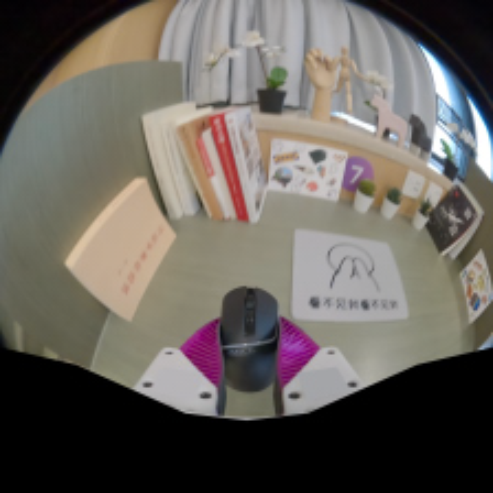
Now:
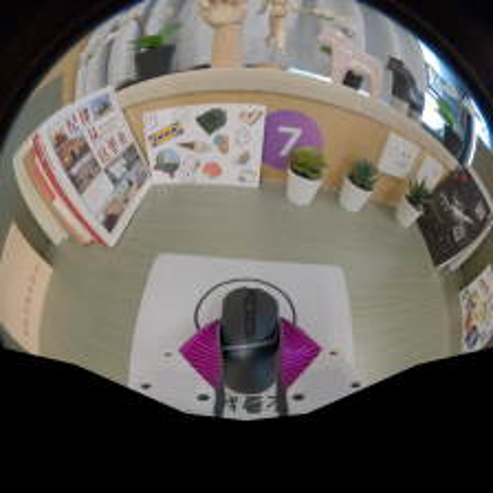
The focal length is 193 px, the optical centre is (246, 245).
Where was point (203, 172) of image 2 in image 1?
[306, 187]
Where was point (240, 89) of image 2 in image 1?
[336, 140]
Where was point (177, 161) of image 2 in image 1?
[290, 177]
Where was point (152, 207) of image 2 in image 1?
[276, 204]
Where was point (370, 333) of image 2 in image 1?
[407, 277]
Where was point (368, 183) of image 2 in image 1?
[397, 200]
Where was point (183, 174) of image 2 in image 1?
[292, 186]
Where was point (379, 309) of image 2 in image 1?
[409, 266]
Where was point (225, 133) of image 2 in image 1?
[324, 165]
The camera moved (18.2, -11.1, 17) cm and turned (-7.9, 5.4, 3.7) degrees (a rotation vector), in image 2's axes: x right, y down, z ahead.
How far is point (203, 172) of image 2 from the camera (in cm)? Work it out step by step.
Match in image 1: (306, 187)
Lens distortion: too large to triangulate
Estimated depth ≈ 31.8 cm
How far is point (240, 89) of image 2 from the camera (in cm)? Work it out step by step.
Match in image 1: (336, 140)
Lens distortion: too large to triangulate
Estimated depth ≈ 20.8 cm
